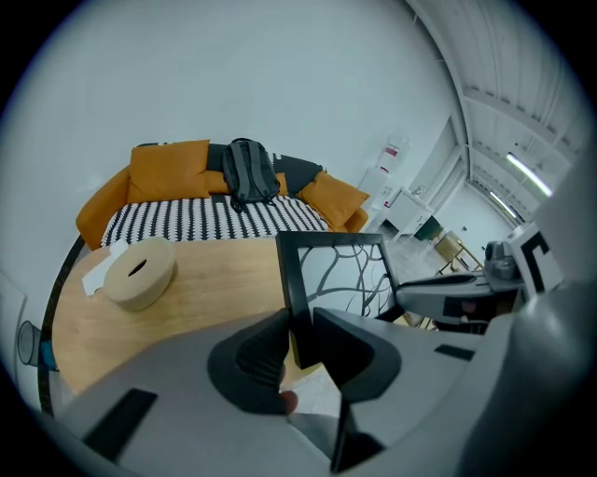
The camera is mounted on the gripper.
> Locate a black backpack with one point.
(248, 175)
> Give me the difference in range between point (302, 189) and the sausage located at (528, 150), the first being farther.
This image doesn't seem to have a sausage in it.
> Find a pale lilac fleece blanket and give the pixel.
I can't tell, because I don't see any pale lilac fleece blanket.
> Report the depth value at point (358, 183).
1.557 m.
